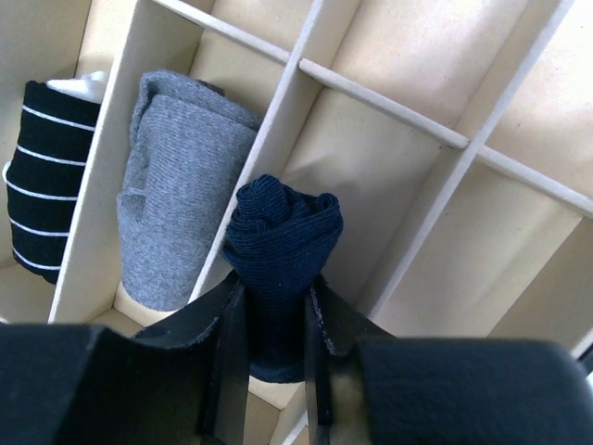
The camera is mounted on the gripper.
[request] What's the depth of the point at x=266, y=204 in this frame (centimeters)?
[reply] Looks like 11.7 centimetres.
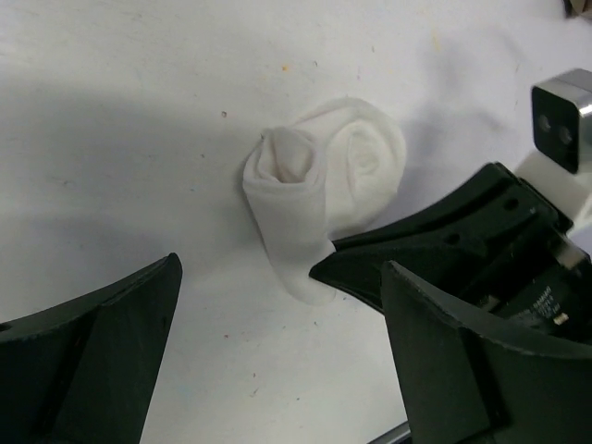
[request] What's the depth of the soft white rolled sock at x=319, y=200 in this frame (centimeters)?
[reply] Looks like 19.5 centimetres.
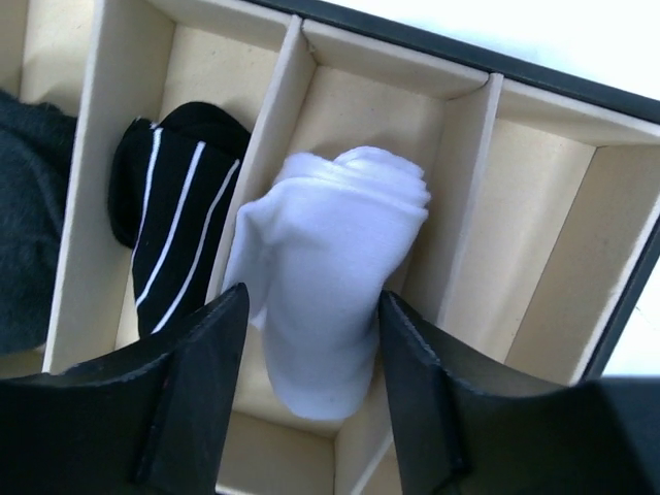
[request] What's the depth of the point at x=207, y=20 in this frame (centimeters)?
[reply] Looks like 13.6 centimetres.
